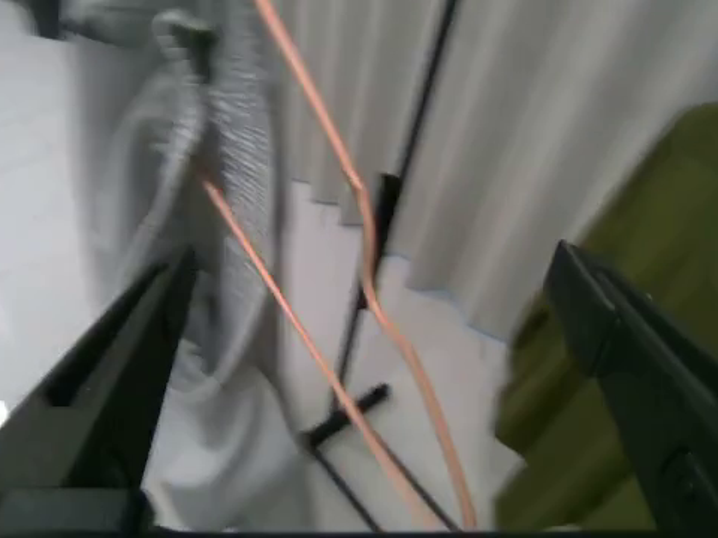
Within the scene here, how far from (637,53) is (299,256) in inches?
43.02

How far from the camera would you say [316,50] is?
152.0 cm

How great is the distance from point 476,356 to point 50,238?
1.38 metres

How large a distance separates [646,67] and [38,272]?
1593 mm

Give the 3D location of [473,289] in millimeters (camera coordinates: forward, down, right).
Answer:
(1502, 61, 348)

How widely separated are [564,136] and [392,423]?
80.2cm

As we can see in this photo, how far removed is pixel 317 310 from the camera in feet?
4.87

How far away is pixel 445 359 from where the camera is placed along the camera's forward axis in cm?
143.1

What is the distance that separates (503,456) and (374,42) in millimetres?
1166

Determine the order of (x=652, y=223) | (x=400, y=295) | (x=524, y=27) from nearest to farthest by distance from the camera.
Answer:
(x=652, y=223)
(x=524, y=27)
(x=400, y=295)

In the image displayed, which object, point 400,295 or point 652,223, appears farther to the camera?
point 400,295

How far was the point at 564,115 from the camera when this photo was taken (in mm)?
1053

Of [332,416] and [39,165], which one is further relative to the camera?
[39,165]

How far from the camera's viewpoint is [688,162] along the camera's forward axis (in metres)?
0.51

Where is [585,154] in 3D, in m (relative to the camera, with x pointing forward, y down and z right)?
(1.067, -0.250, 0.491)

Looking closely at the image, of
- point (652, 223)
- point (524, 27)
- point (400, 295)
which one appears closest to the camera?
point (652, 223)

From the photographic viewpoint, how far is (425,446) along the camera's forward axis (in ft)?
4.00

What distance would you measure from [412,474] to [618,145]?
0.86 meters

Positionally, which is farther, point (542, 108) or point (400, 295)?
point (400, 295)

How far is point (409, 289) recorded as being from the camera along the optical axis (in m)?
1.63

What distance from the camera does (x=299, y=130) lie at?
176.8 centimetres

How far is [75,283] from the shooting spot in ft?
4.48

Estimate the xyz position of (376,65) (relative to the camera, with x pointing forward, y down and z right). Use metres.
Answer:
(1.394, -0.593, 0.047)
